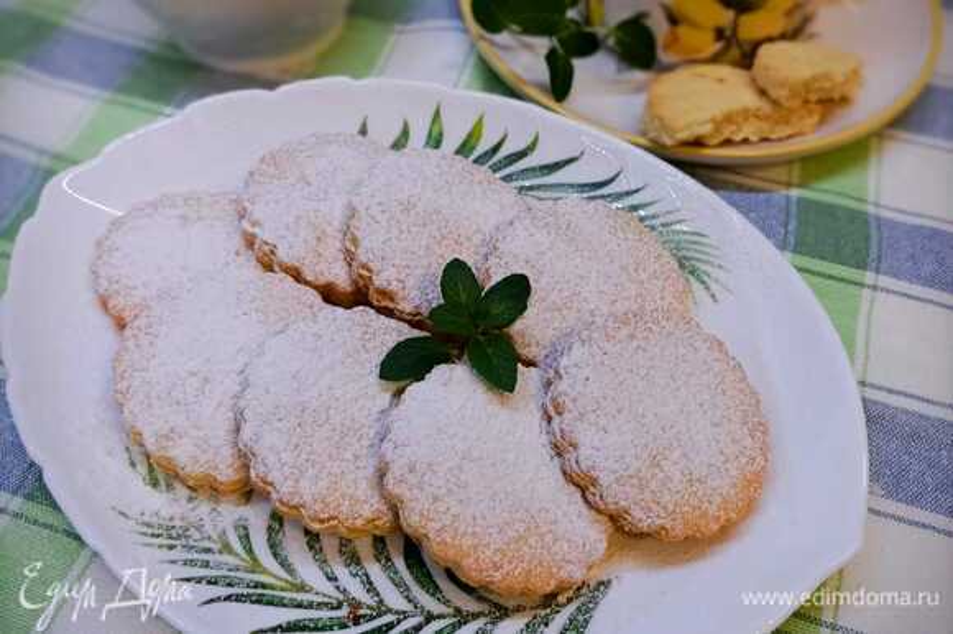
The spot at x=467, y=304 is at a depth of 42.9 cm.
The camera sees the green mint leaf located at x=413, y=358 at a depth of 42.3 cm.
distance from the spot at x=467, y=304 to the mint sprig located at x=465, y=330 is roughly 0.8 cm
